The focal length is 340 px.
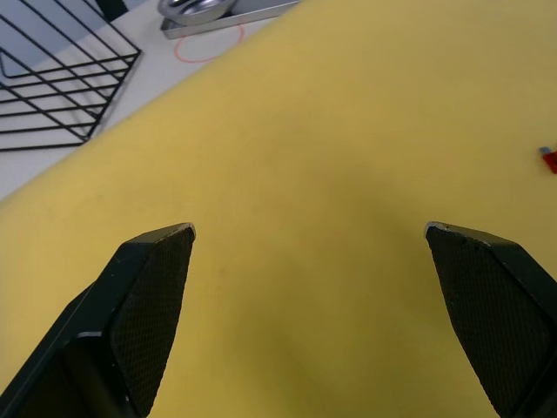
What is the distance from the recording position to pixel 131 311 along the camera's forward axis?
0.204ft

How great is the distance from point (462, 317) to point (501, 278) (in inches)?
0.75

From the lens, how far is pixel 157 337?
0.243 ft

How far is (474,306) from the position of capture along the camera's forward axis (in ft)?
0.255

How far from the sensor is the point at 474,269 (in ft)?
0.255

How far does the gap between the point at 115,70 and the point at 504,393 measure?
0.479m

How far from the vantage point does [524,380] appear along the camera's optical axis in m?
0.062

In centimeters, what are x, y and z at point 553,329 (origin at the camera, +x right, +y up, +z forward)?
(4.6, -2.1, 5.7)

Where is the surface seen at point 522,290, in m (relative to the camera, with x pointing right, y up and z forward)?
(0.045, -0.016, 0.063)

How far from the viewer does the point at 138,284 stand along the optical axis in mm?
64

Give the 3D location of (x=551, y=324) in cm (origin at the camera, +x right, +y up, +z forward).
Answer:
(4.6, -2.0, 5.7)

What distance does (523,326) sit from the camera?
6.2cm

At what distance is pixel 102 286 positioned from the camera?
6.2 cm

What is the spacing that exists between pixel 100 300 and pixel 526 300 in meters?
0.076

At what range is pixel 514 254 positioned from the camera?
0.071 metres
